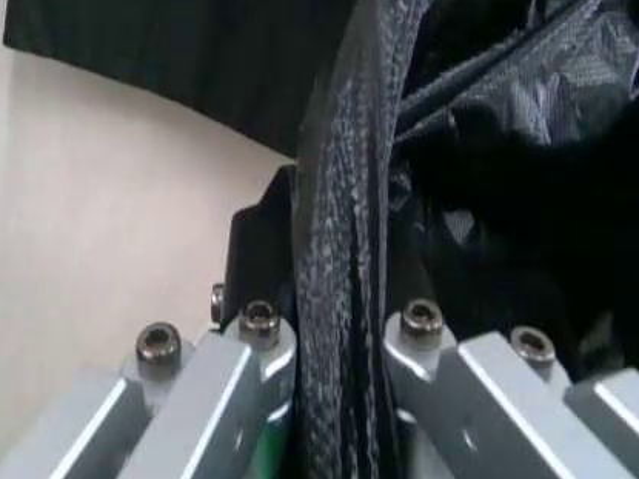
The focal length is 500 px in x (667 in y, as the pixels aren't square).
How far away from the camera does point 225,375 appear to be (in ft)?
0.24

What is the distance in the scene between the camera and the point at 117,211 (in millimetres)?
377

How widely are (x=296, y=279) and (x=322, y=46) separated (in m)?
0.28

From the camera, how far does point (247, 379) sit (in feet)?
0.25

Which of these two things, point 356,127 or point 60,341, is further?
point 60,341

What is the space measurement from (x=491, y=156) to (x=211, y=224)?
11.55 inches

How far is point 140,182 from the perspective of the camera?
375 mm

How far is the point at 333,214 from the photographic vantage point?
97 millimetres

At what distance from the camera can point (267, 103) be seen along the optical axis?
35.8 centimetres

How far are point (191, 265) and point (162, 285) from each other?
0.03m

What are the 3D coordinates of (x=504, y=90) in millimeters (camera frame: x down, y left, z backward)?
(-33, -53, -148)

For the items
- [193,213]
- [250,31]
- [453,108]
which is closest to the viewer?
[453,108]

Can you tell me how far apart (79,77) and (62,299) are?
14.4 centimetres

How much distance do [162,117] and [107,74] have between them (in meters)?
0.06

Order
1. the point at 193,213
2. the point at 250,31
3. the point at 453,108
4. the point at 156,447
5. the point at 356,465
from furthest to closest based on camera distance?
1. the point at 193,213
2. the point at 250,31
3. the point at 453,108
4. the point at 356,465
5. the point at 156,447

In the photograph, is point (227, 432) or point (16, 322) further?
point (16, 322)

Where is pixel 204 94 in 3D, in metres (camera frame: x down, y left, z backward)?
(-0.077, 0.082, -0.340)

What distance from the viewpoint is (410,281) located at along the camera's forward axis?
4.03 inches

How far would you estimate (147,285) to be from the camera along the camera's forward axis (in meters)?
0.41

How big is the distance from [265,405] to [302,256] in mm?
22

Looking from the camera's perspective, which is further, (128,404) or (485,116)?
(485,116)

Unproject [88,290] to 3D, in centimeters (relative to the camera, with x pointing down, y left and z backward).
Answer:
(3.2, 19.2, -39.5)

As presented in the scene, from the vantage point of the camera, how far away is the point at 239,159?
0.40 m
